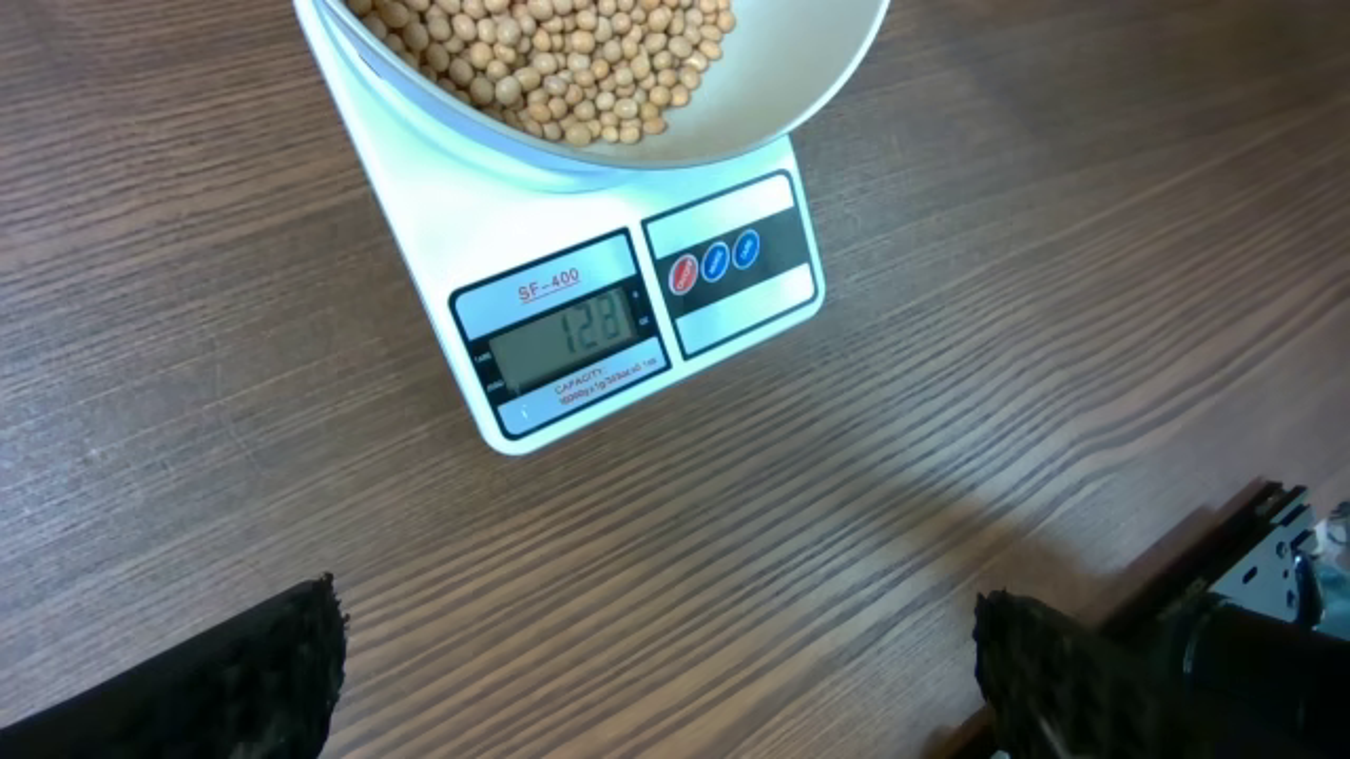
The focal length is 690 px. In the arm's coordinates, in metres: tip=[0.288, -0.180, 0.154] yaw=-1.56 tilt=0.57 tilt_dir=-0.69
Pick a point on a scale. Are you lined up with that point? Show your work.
Scale: pixel (606, 277)
Spot straight below the gripper: (496, 458)
Offset right in the picture ≈ 0.035 m
Offset up in the picture ≈ 0.067 m
Picture right, in the arm's axes = (cos(yaw), sin(yaw)) = (cos(-1.56), sin(-1.56)) = (0.011, -1.000)
Picture up, in the arm's axes = (-sin(yaw), cos(yaw)) = (1.000, 0.011)
Move = offset right × picture right + offset up × picture up = 0.035 × (0.011, -1.000) + 0.067 × (1.000, 0.011) = (0.067, -0.034) m
New position = tip + move = (0.288, -0.180) + (0.067, -0.034) = (0.355, -0.214) m
Distance to move = √(0.067² + (-0.034)²) = 0.075 m
Lined up (within 0.02 m)? 0.075 ≥ 0.02, so no
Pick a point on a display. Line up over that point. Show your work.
Display: pixel (551, 346)
Spot straight below the gripper: (496, 458)
Offset right in the picture ≈ 0.015 m
Offset up in the picture ≈ 0.042 m
Picture right, in the arm's axes = (cos(yaw), sin(yaw)) = (cos(-1.56), sin(-1.56)) = (0.011, -1.000)
Picture up, in the arm's axes = (-sin(yaw), cos(yaw)) = (1.000, 0.011)
Move = offset right × picture right + offset up × picture up = 0.015 × (0.011, -1.000) + 0.042 × (1.000, 0.011) = (0.042, -0.015) m
New position = tip + move = (0.288, -0.180) + (0.042, -0.015) = (0.330, -0.195) m
Distance to move = √(0.042² + (-0.015)²) = 0.045 m
Already lined up (within 0.02 m)? 0.045 ≥ 0.02, so no
